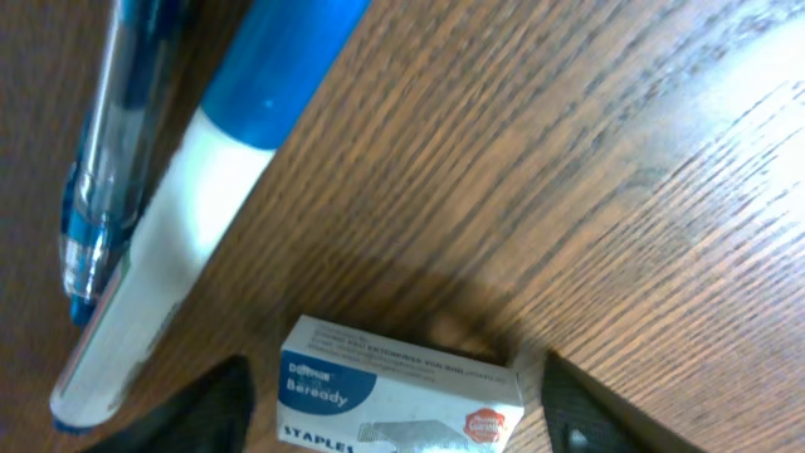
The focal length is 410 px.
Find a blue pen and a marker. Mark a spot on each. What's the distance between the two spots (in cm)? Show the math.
Blue pen: pixel (107, 171), depth ≈ 8.1 cm
Marker: pixel (294, 32), depth ≈ 6.1 cm
Offset in the image plane ≈ 4.6 cm
Depth offset = 8.1 - 6.1 = 2.0 cm
Total distance = sqrt(offset in the image plane^2 + depth offset^2) = sqrt(4.6^2 + 2.0^2) = 5.0 cm
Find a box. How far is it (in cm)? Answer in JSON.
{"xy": [381, 395], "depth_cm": 8.3}
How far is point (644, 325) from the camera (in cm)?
8.8
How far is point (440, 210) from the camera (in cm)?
8.4
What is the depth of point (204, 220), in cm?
7.5
